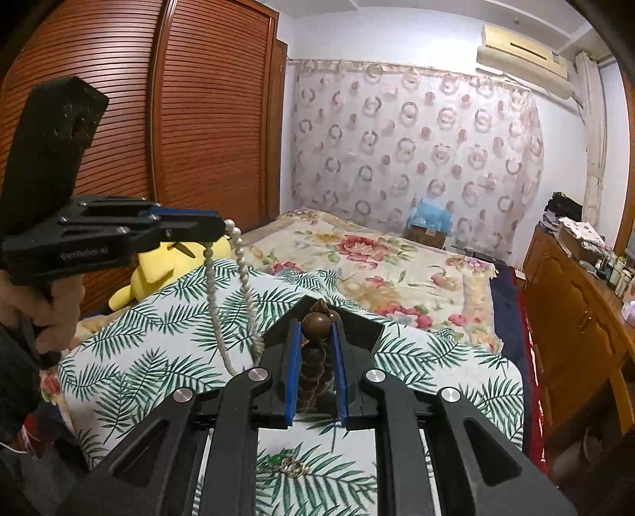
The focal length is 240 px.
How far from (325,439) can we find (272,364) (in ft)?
0.691

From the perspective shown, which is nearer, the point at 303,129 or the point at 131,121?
the point at 131,121

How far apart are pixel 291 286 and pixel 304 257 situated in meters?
0.696

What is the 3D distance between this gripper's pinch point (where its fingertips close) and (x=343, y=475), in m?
0.193

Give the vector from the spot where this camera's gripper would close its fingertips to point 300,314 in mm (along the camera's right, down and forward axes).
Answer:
(-25, 33, 227)

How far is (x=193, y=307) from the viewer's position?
1.330 ft

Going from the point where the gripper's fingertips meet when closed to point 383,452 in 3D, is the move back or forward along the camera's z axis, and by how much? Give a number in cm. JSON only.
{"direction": "back", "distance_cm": 8.2}

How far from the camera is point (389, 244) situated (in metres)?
1.337

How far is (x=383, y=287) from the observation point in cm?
96.7

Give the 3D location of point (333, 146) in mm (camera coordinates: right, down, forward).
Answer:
(161, -1109, 2048)

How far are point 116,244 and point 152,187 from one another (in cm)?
96.0

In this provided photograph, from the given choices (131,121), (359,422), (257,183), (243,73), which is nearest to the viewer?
(359,422)

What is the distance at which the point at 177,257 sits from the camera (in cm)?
70.8

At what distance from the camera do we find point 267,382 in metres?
0.075

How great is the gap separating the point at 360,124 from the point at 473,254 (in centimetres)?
148.4

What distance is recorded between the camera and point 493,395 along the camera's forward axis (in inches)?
9.92

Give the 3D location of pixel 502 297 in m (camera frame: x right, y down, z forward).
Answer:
(0.903, 0.144, 0.929)

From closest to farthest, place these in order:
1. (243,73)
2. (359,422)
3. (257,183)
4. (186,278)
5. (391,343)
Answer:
(359,422), (391,343), (186,278), (243,73), (257,183)

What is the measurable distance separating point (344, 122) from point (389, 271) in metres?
1.537

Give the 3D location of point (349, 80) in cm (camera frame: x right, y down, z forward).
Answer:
(29.7, -165.3, 169.2)

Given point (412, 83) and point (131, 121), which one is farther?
point (412, 83)

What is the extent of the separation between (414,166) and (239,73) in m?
1.532

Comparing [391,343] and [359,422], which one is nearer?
[359,422]

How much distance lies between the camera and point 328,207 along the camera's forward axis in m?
2.354

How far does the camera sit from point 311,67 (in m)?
1.758

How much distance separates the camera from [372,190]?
2081 mm

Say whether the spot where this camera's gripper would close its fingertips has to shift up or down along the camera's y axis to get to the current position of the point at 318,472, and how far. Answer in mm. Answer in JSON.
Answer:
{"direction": "down", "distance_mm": 179}
